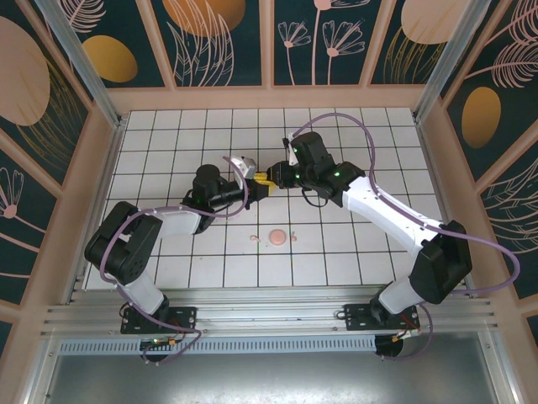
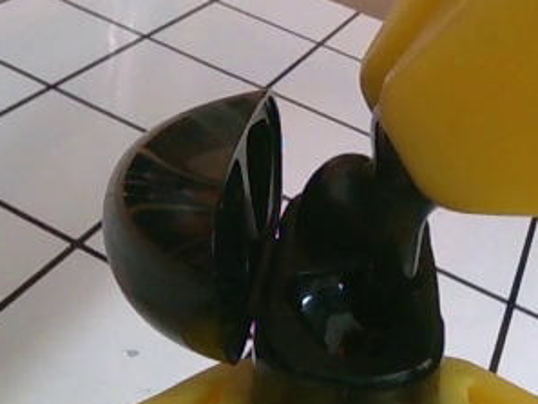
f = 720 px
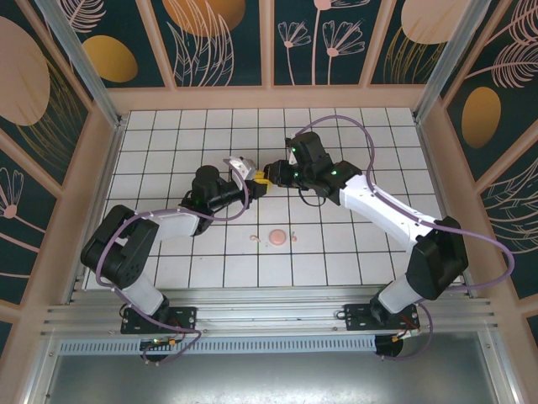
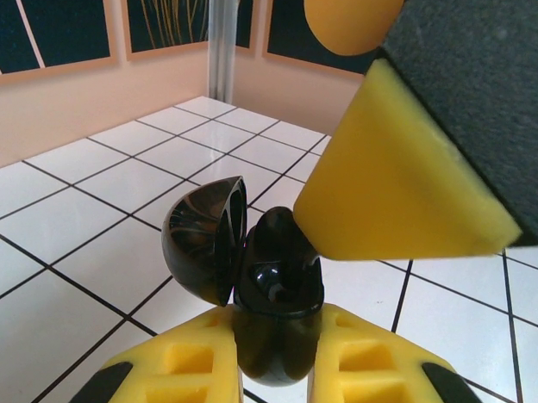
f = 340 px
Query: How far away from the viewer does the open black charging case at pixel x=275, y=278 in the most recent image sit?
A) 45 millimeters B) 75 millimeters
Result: B
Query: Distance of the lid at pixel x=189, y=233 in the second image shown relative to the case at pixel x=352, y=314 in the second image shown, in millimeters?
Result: 18 millimeters.
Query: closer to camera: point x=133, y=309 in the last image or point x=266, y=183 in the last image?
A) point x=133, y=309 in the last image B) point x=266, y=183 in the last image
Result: A
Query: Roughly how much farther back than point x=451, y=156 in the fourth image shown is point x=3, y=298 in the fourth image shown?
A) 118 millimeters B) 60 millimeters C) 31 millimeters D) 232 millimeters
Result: D
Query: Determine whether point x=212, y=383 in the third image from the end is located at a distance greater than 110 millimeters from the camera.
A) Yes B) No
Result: B
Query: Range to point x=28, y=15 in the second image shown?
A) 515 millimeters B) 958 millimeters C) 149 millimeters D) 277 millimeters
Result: A
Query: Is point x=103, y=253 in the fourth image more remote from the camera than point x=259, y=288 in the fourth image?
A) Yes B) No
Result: A
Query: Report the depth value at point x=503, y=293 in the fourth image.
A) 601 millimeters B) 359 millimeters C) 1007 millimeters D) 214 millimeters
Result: B
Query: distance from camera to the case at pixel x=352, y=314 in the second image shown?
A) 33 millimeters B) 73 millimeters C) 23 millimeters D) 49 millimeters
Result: B
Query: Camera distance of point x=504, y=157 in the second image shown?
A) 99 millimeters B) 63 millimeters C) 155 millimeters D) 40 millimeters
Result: B
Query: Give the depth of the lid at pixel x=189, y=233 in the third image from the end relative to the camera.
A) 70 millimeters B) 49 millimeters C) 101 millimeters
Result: A
